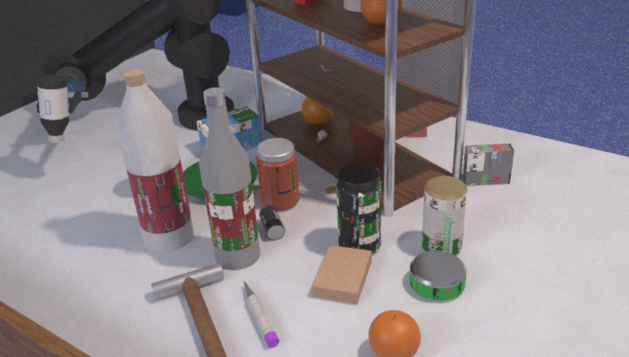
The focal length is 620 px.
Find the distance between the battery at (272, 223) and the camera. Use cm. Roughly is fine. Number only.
107
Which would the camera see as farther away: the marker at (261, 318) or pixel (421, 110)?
pixel (421, 110)
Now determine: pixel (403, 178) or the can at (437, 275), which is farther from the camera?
pixel (403, 178)
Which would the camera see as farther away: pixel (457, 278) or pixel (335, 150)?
pixel (335, 150)
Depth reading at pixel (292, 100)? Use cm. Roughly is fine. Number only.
155
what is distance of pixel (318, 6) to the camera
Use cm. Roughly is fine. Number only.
119
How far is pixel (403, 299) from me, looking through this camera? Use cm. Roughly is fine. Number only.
95
